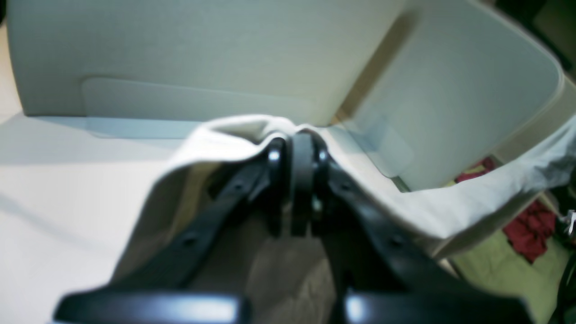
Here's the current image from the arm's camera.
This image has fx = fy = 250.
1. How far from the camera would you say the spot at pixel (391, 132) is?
80.6 centimeters
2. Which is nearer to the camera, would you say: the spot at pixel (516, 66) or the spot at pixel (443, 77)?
the spot at pixel (516, 66)
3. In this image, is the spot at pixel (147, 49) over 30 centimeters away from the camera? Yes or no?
yes
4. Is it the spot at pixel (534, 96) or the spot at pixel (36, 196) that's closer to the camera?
the spot at pixel (36, 196)
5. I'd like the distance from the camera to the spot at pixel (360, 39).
60.6 centimeters
